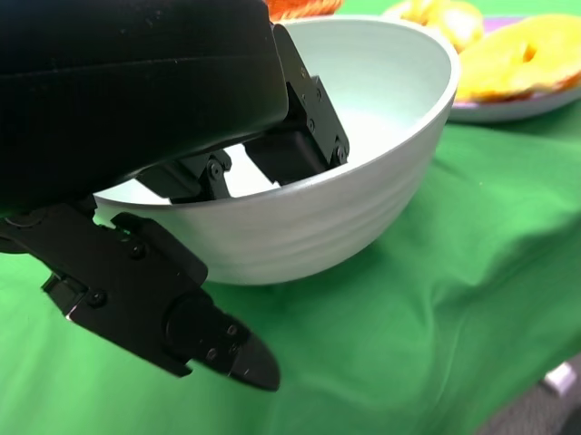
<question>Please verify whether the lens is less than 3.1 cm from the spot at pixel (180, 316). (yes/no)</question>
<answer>No.</answer>
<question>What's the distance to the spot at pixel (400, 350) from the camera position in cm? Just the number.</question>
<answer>16.4</answer>
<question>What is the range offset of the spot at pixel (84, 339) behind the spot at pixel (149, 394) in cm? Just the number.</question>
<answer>3.0</answer>
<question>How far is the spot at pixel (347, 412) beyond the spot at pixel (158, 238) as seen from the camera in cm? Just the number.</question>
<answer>7.1</answer>
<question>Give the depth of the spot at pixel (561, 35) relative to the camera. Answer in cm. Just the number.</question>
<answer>27.4</answer>
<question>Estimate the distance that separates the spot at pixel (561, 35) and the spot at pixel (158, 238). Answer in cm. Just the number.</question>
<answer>34.0</answer>
